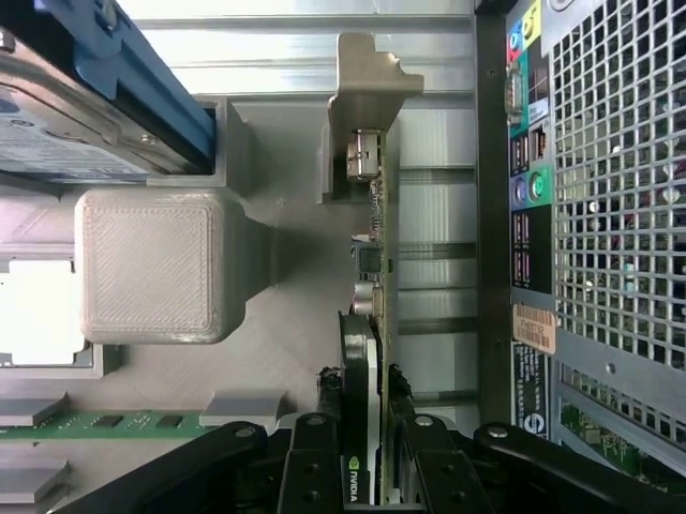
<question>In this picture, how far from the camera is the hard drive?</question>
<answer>around 4.4 inches</answer>
